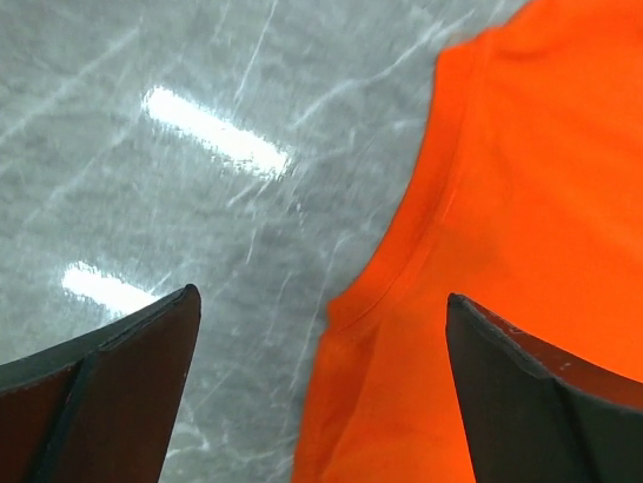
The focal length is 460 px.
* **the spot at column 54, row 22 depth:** 0.24 meters
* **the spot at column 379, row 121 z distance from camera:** 0.27 meters
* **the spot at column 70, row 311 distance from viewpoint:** 0.25 meters
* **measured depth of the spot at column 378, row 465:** 0.28 meters
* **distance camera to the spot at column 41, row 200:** 0.24 meters
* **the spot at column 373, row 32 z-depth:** 0.26 meters
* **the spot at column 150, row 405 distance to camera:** 0.11 meters
